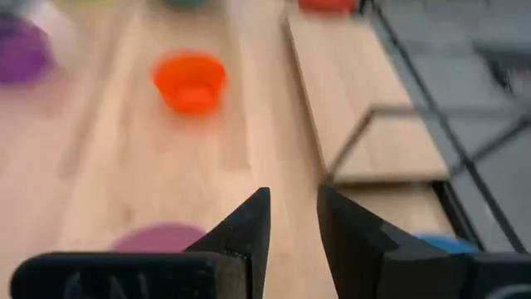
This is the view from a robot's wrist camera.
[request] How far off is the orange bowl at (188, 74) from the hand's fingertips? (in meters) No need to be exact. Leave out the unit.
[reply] 0.40
